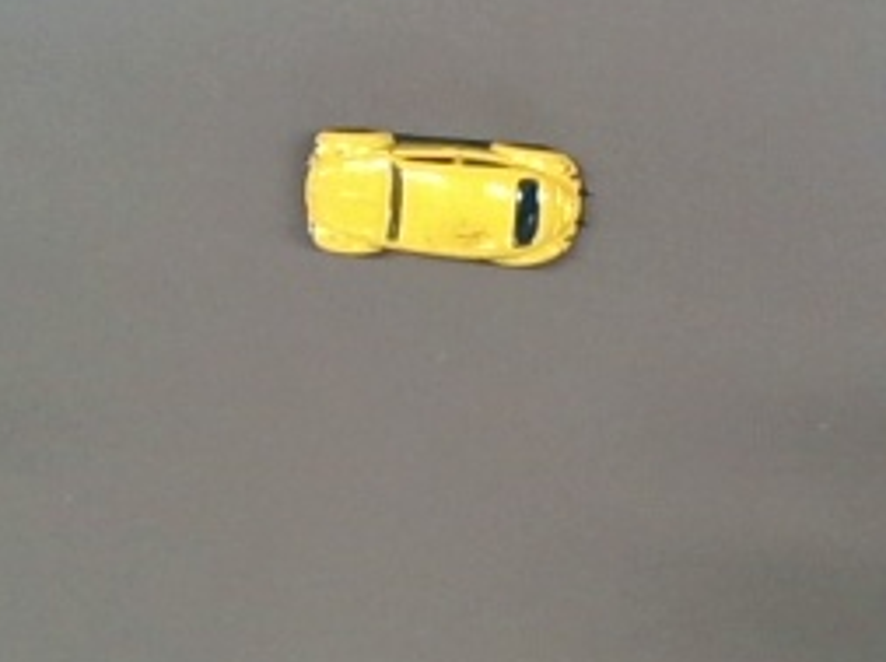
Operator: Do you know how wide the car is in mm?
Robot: 43 mm
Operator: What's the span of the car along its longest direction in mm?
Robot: 107 mm
